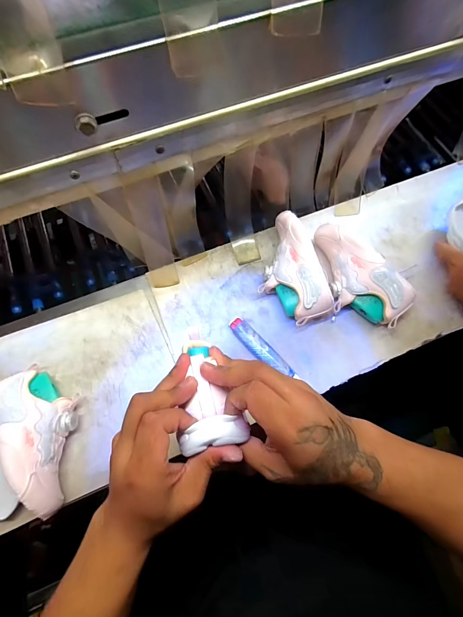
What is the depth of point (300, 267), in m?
0.481
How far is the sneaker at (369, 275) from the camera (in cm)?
50.8
